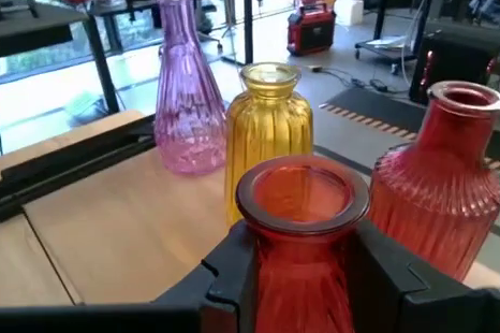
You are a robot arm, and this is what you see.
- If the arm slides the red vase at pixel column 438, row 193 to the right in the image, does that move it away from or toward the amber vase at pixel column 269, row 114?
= away from
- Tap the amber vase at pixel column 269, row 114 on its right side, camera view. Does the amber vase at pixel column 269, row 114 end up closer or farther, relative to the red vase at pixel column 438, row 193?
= farther
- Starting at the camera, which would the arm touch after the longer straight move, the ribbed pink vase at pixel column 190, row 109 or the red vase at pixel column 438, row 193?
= the ribbed pink vase
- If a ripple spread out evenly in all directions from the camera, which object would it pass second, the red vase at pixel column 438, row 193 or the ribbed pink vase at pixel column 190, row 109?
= the ribbed pink vase
